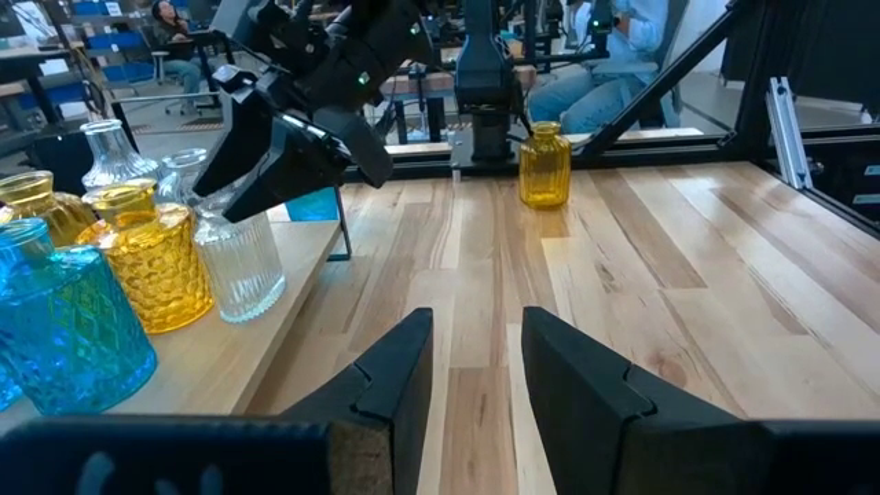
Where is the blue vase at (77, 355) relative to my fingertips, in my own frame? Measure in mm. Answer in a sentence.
Reaching the blue vase at (77, 355) means the fingers travel 212 mm left, 81 mm down and 112 mm forward.
